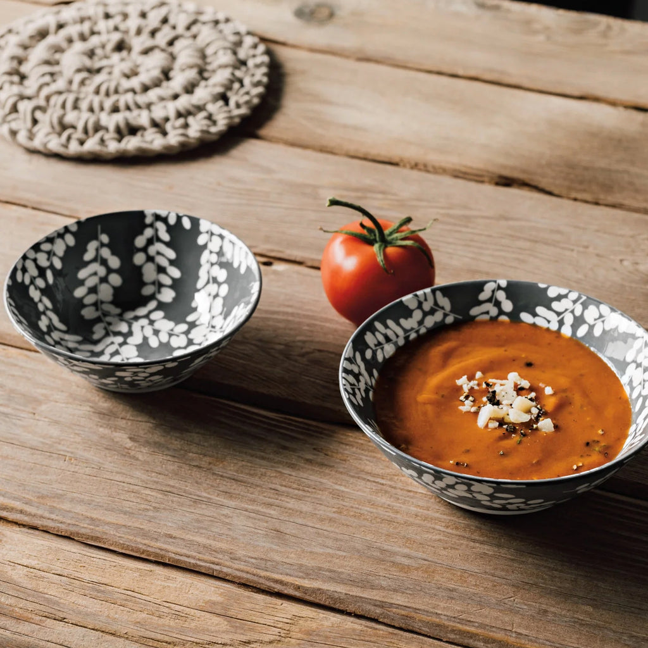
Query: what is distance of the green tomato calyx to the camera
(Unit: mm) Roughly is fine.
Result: Approximately 727mm
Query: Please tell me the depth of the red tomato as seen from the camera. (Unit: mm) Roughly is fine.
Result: Approximately 720mm
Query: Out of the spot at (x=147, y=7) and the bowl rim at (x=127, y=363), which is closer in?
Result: The bowl rim at (x=127, y=363)
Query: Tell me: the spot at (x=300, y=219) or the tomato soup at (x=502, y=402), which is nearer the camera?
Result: The tomato soup at (x=502, y=402)
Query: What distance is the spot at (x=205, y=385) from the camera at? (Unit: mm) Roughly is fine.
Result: Approximately 718mm
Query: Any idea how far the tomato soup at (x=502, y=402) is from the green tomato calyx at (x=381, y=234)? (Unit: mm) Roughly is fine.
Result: Approximately 144mm
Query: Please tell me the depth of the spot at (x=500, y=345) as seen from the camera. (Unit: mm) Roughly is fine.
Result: Approximately 682mm
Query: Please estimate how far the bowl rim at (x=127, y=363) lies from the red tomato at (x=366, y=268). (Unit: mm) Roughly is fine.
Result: Approximately 159mm
